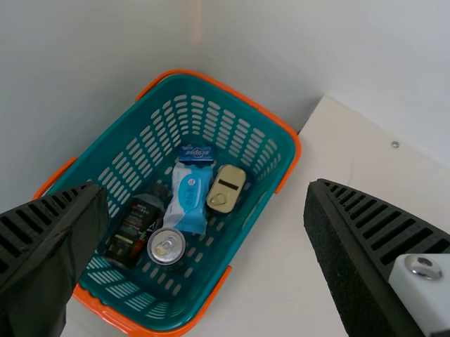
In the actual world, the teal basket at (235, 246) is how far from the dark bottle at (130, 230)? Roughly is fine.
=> My estimate is 22 centimetres.
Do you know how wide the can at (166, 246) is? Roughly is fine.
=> Roughly 6 centimetres.
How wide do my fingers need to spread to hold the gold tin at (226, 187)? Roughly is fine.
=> Around 6 centimetres across.
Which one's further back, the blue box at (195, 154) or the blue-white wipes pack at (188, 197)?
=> The blue box is farther.
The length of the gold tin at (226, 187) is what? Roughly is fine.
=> Probably 10 centimetres.
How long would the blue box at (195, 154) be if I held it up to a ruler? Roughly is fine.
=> close to 7 centimetres
